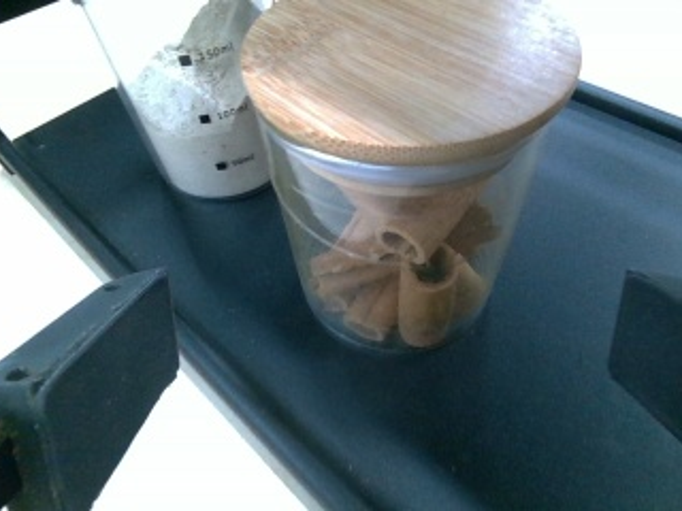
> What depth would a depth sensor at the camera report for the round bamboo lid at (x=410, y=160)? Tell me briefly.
About 7.6 centimetres.
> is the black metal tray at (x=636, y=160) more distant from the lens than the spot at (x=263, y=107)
yes
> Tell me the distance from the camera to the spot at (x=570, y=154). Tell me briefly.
I'd estimate 19.2 centimetres.
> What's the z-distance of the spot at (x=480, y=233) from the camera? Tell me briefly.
It's about 11.2 centimetres away.
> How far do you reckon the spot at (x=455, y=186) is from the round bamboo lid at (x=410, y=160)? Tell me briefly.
About 1.5 centimetres.
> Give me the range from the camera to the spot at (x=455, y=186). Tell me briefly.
It's roughly 8.7 centimetres from the lens.
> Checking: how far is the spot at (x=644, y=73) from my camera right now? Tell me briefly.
Roughly 24.2 centimetres from the viewpoint.
